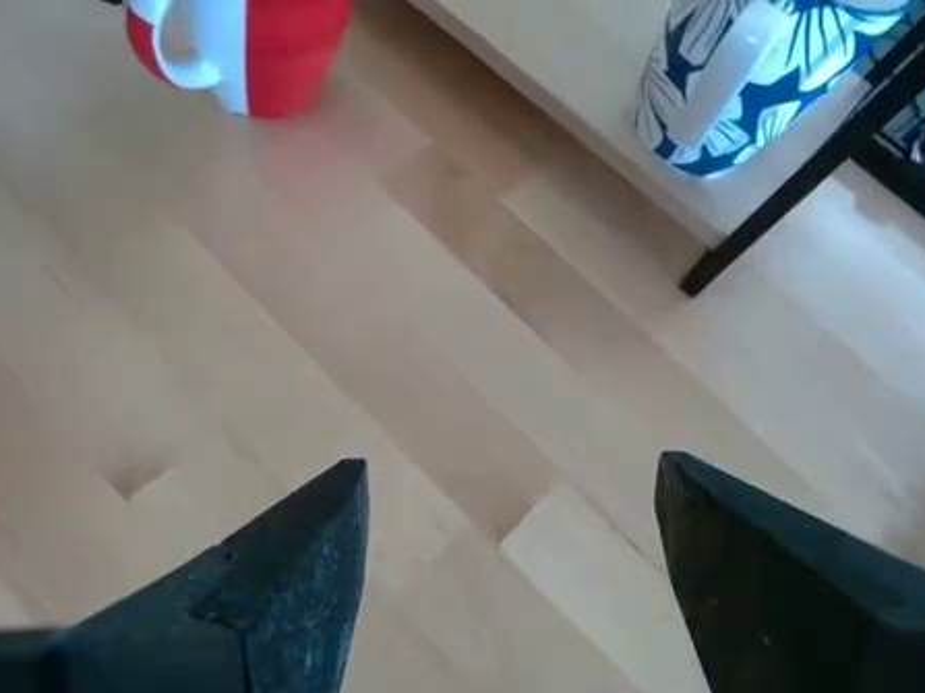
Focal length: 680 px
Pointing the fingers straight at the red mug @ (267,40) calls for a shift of 0.091 m left and 0.089 m up.
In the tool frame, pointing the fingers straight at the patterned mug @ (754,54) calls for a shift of 0.108 m right and 0.081 m up.
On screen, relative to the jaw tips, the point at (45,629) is lower.
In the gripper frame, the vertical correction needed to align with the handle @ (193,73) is 0.075 m up.
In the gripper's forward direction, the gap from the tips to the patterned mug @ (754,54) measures 0.195 m.
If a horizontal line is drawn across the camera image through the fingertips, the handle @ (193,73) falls above it.
